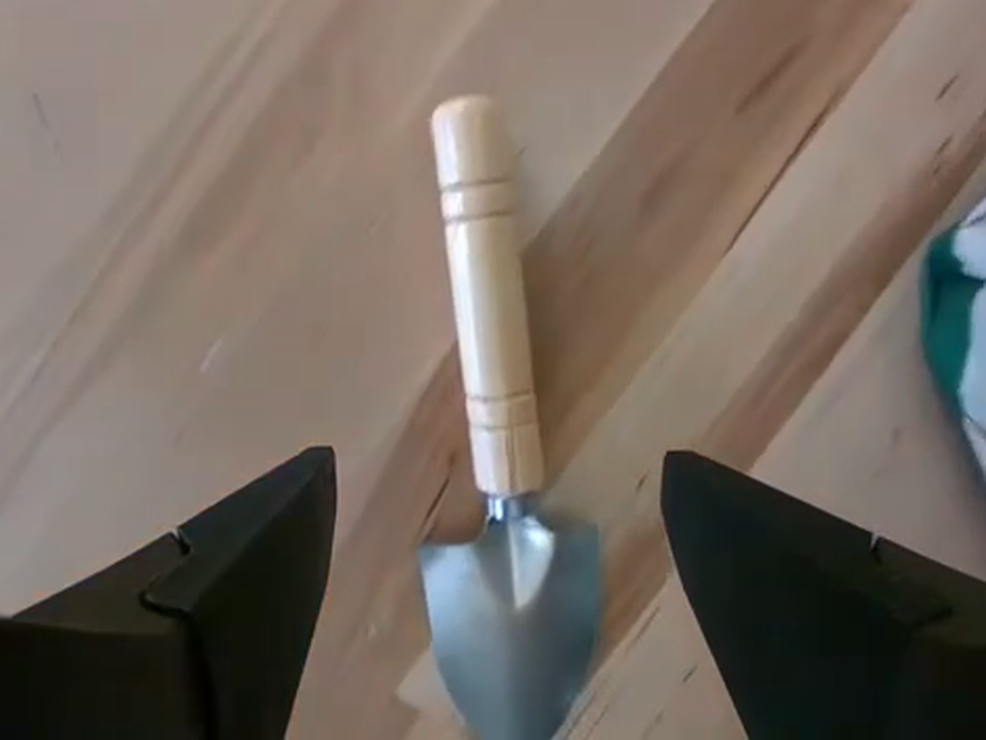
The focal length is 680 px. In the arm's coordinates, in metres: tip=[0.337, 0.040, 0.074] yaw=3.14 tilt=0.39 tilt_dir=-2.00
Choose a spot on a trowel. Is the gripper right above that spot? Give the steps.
Trowel: at (494, 406)
Going straight down, the gripper lands at: (432, 444)
Gap right in the picture ~ 0.012 m
Gap up in the picture ~ 0.010 m
Picture right, in the arm's axes = (cos(yaw), sin(yaw)) = (cos(3.14), sin(3.14)) = (-1.000, 0.002)
Picture up, in the arm's axes = (-sin(yaw), cos(yaw)) = (-0.002, -1.000)
Move = gap right * picture right + gap up * picture up = 0.012 * (-1.000, 0.002) + 0.010 * (-0.002, -1.000) = (-0.012, -0.010) m
New position = tip + move = (0.337, 0.040) + (-0.012, -0.010) = (0.325, 0.030) m
Length of the move = sqrt((-0.012)**2 + (-0.010)**2) = 0.016 m
Lined up (within 0.02 m)? 0.016 < 0.02, so yes
